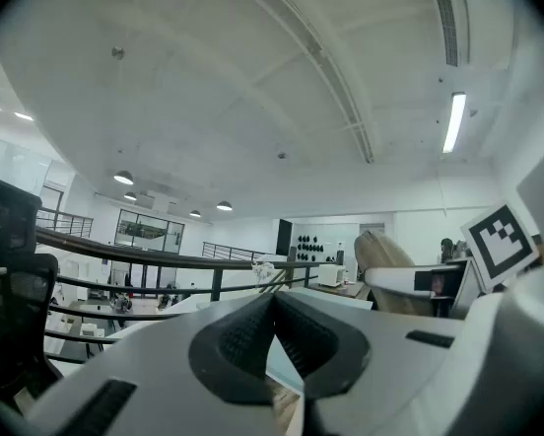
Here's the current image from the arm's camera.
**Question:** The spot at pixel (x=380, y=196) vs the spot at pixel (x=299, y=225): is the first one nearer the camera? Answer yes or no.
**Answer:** yes

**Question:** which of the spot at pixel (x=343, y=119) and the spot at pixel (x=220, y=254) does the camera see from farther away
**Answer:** the spot at pixel (x=220, y=254)

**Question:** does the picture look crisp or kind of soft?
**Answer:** kind of soft and hazy

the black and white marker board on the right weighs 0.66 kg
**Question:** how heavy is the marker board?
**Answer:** 0.66 kg

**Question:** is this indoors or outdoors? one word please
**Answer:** indoors

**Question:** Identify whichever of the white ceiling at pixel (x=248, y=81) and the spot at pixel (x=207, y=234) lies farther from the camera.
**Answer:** the spot at pixel (x=207, y=234)

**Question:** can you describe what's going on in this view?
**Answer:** a dark two-fingered gripper is held over a pale surface, with a dark railing running behind it. past the railing there's an open, bright interior with a lower area, hanging lamps and windows. a black and white square marker sits on the right and part of a black chair shows on the left.

